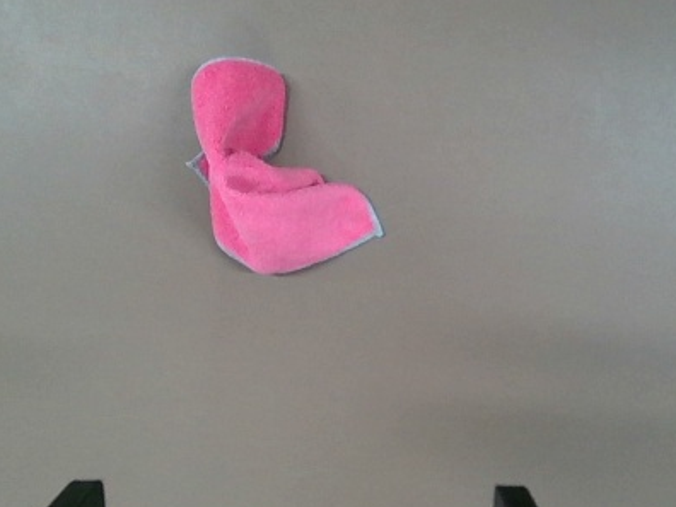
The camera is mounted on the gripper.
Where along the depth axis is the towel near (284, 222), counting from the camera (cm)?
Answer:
~49.3 cm.
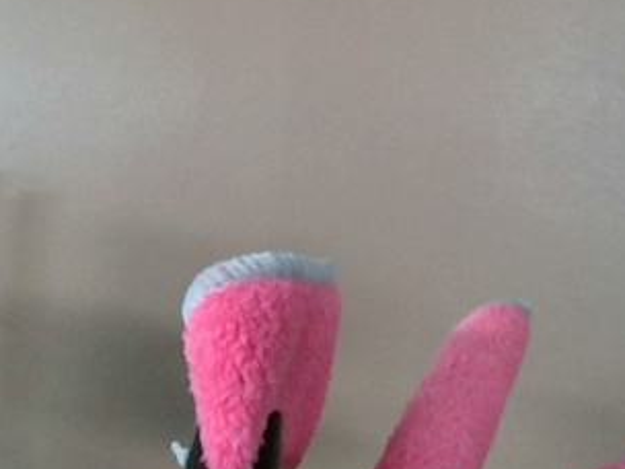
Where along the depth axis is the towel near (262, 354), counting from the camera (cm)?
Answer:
~15.7 cm.
